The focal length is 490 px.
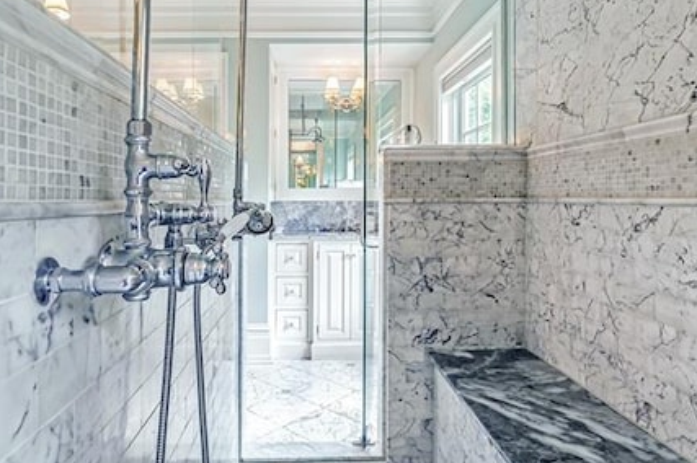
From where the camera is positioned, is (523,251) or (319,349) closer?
(523,251)

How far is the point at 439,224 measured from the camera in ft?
6.21

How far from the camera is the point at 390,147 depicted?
189 cm

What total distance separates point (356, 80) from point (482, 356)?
2.15 m

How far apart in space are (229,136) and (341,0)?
160cm

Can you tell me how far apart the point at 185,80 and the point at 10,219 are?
0.96 metres

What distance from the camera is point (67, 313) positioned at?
67cm

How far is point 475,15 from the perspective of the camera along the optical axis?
2402 millimetres

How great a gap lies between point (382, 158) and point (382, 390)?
0.91 metres

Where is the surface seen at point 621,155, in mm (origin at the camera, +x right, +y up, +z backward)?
(723, 205, -1304)

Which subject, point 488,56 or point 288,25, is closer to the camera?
point 488,56

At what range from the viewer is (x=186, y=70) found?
1.39 m

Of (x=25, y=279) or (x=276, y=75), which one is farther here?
(x=276, y=75)

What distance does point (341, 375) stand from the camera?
9.86 feet

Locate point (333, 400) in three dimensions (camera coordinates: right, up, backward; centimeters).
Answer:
(-8, -89, -264)

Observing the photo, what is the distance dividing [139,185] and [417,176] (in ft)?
4.21

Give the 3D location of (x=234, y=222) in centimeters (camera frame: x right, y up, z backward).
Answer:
(-32, 3, -137)

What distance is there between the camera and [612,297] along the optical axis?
1.36 m

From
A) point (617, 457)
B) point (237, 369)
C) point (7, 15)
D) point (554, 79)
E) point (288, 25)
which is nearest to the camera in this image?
point (7, 15)

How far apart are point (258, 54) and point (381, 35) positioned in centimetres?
91

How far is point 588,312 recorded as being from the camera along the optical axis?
1486mm

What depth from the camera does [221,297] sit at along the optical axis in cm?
165

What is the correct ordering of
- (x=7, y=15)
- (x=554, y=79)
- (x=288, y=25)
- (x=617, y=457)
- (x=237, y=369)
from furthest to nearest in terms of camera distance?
(x=288, y=25) → (x=237, y=369) → (x=554, y=79) → (x=617, y=457) → (x=7, y=15)
